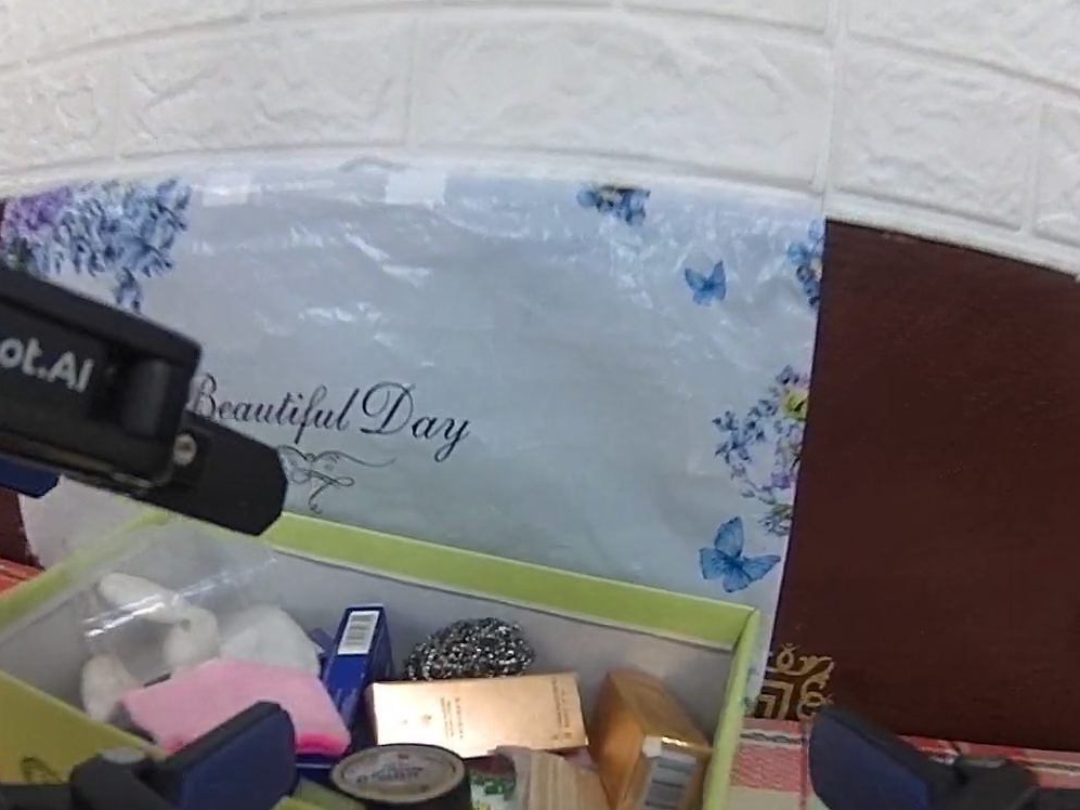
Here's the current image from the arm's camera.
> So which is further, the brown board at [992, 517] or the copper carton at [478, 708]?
The brown board.
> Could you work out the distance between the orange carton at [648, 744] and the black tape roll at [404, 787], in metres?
0.078 metres.
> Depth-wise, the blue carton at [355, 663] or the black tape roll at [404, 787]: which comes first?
The black tape roll.
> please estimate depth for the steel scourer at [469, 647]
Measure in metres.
0.320 metres.
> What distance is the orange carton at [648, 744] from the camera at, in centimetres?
25.0 centimetres.
